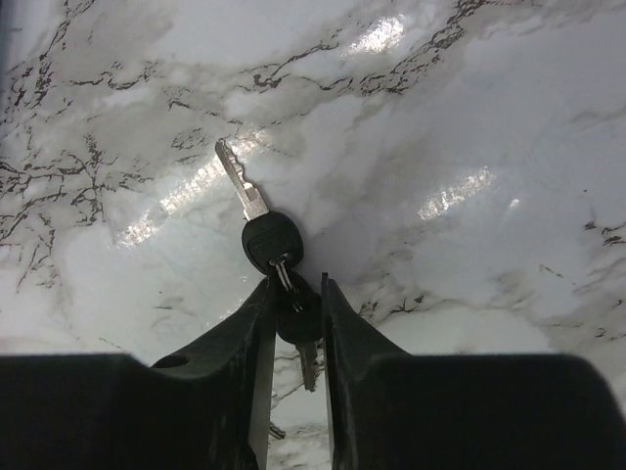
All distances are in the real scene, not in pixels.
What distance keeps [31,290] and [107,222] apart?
5.7cm

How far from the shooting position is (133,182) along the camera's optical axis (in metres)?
0.151

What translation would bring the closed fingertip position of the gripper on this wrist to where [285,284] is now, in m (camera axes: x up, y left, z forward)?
(0.001, 0.006, 0.004)

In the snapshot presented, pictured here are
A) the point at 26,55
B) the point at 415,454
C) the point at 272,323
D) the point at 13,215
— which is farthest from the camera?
the point at 13,215

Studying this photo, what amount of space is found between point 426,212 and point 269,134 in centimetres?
6.4

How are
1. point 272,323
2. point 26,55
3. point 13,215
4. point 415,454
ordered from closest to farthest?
point 415,454 → point 272,323 → point 26,55 → point 13,215

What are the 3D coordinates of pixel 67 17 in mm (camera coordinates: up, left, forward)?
(76, 86, 132)

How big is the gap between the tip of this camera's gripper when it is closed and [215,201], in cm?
4.7

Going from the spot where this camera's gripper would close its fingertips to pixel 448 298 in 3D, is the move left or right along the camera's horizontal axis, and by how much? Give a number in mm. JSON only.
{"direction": "right", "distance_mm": 59}

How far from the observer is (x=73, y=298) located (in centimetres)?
17.4

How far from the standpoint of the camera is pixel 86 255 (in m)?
0.165

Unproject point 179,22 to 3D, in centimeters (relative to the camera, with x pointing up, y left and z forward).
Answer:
(7.2, 4.6, 12.8)

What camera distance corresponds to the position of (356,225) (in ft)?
0.482

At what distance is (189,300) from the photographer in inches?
6.59

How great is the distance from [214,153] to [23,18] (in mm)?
80

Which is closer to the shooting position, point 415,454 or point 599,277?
point 415,454

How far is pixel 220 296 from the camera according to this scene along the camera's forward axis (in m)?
0.165

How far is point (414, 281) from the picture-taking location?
152 mm

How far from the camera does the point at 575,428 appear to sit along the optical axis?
0.098ft

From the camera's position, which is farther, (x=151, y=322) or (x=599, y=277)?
(x=151, y=322)

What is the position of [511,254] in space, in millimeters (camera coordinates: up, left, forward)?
(-6, -74, 144)

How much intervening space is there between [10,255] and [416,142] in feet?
0.591

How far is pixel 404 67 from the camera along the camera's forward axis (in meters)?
0.126

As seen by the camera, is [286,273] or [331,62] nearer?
[331,62]

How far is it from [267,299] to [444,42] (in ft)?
0.325

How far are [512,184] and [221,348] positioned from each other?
0.368 ft

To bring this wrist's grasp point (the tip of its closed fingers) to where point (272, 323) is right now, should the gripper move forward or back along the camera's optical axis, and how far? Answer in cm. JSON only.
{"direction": "back", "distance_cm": 4.0}
